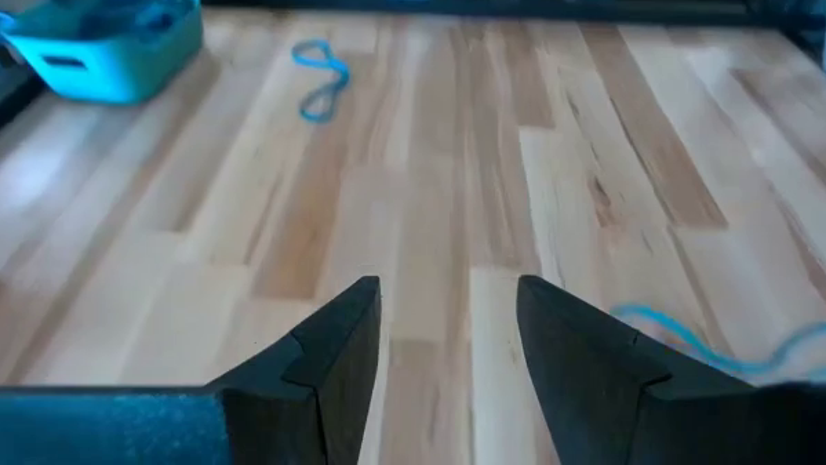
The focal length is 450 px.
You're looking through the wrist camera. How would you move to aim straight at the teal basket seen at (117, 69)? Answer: left by 23.9 centimeters and up by 4.8 centimeters
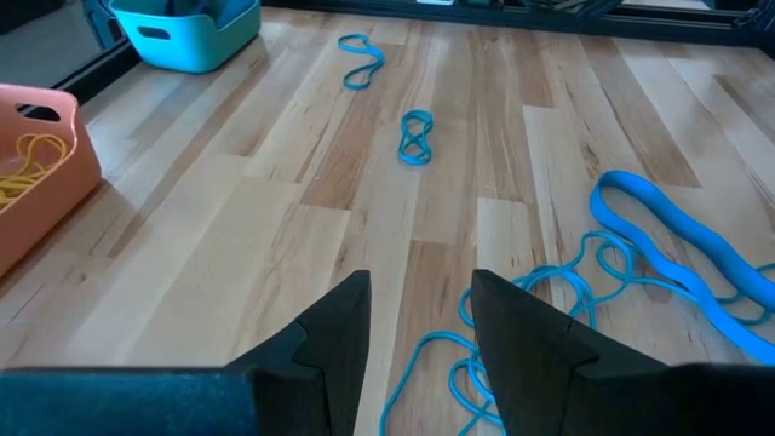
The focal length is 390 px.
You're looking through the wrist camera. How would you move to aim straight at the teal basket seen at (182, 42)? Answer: left by 21.1 centimeters and up by 8.9 centimeters
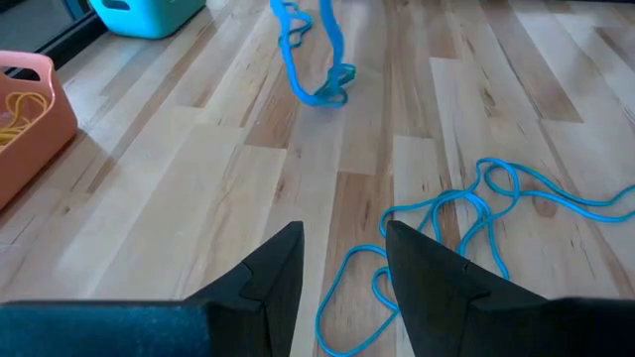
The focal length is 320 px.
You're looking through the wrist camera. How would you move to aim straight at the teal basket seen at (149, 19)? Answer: left by 20.8 centimeters and up by 10.6 centimeters
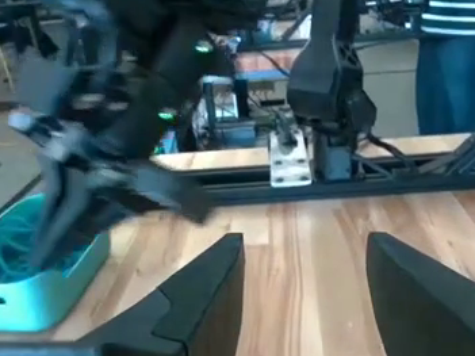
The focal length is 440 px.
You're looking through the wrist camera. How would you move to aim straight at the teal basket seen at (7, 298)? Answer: left by 21.7 centimeters and down by 14.9 centimeters
